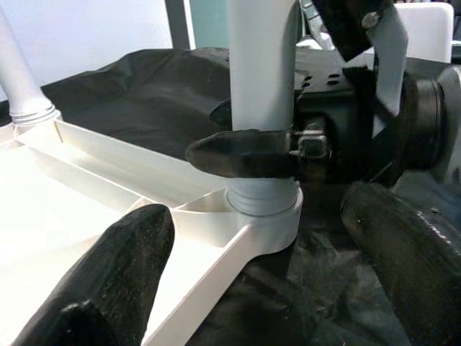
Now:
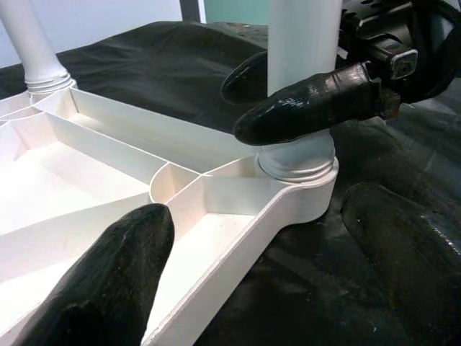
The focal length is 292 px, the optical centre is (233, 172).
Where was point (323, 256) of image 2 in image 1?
[298, 277]
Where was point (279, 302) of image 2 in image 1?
[257, 323]
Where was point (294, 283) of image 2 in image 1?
[272, 304]
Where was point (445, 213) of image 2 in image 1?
hidden
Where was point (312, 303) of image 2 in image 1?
[288, 323]
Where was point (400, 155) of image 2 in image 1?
hidden
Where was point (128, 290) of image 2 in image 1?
on the gripper
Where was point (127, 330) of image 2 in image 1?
on the gripper
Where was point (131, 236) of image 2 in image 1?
on the gripper
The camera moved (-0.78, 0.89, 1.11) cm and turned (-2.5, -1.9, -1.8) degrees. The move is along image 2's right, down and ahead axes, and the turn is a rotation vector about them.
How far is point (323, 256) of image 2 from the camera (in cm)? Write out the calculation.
Same point in image 1: (298, 277)
Lens distortion: small
Corrected for the turn = (298, 277) rotated by (2.5, 1.9, 1.8) degrees = (304, 266)
Shift in x = 304 - 323 = -19 px
Pixels from centre = 304 - 233 = 71 px
Depth = (focal length * move right - pixels from centre * move ahead) / shift = (292 * (-0.78) - 71 * 1.11) / (-19) = (-227.76 - 78.81) / (-19) = -306.57 / (-19) = 16.1 cm
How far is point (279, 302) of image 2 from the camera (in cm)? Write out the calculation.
Same point in image 1: (257, 323)
Lens distortion: small
Corrected for the turn = (257, 323) rotated by (2.5, 1.9, 1.8) degrees = (262, 308)
Shift in x = 262 - 279 = -17 px
Pixels from centre = 262 - 233 = 29 px
Depth = (focal length * move right - pixels from centre * move ahead) / shift = (292 * (-0.78) - 29 * 1.11) / (-17) = (-227.76 - 32.19) / (-17) = -259.95 / (-17) = 15.3 cm
